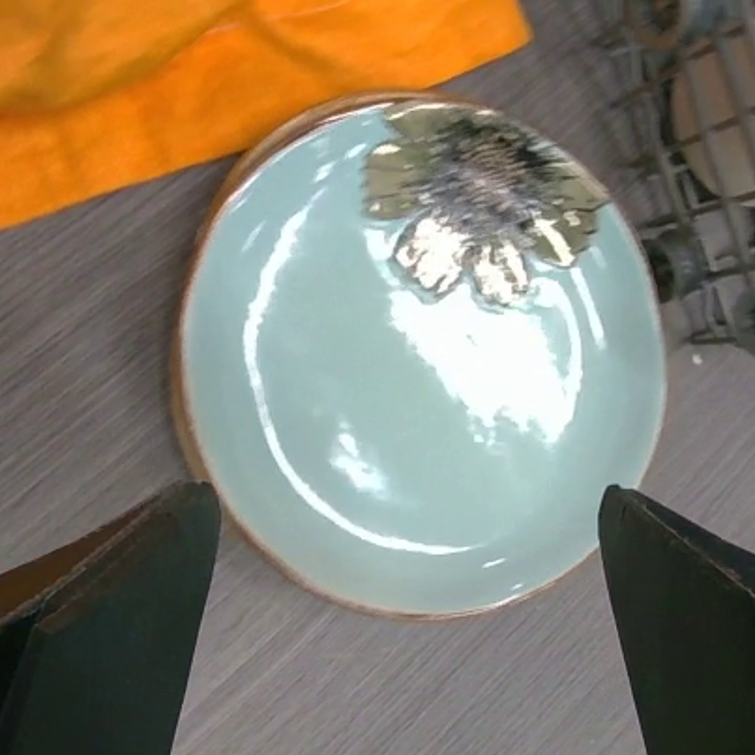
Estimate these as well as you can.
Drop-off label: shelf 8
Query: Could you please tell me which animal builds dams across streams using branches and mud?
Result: The beaver
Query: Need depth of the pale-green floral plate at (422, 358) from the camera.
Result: about 29.1 centimeters
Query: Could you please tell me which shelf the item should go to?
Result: Shelf 8
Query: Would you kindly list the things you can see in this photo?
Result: There is a glossy pale-green plate with a floral design, an orange cloth-like item, part of a wire grid or basket, and two dark gripper fingers over a grey surface.
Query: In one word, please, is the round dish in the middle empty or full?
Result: Empty
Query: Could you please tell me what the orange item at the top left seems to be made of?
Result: It seems to be made of fabric.
